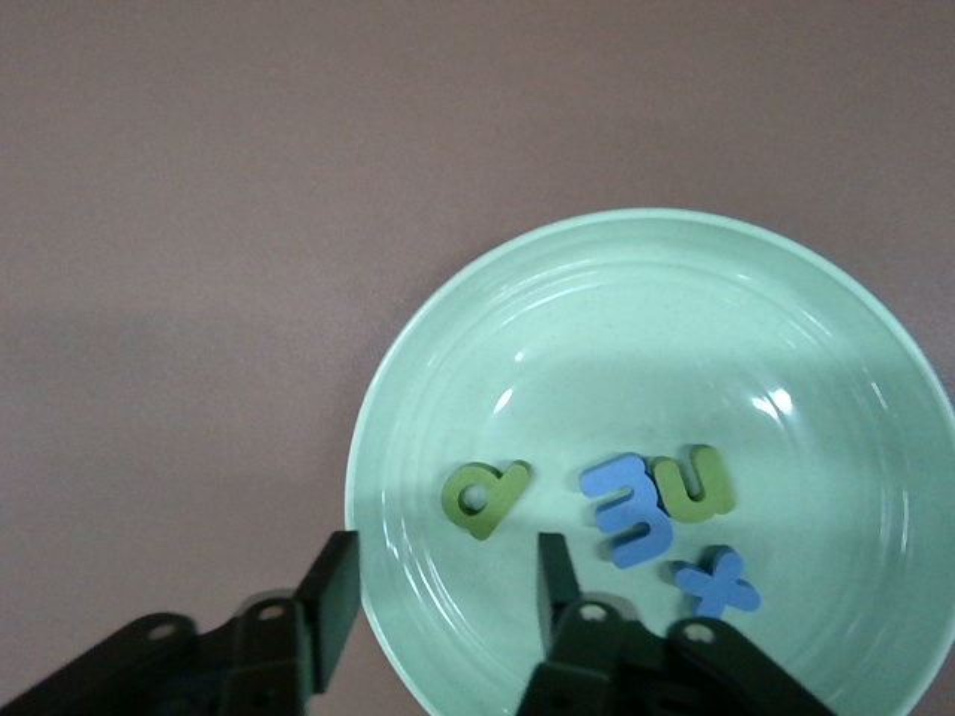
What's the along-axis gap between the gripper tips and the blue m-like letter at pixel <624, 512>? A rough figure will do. 41 mm
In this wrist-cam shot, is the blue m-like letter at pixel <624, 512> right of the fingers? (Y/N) Y
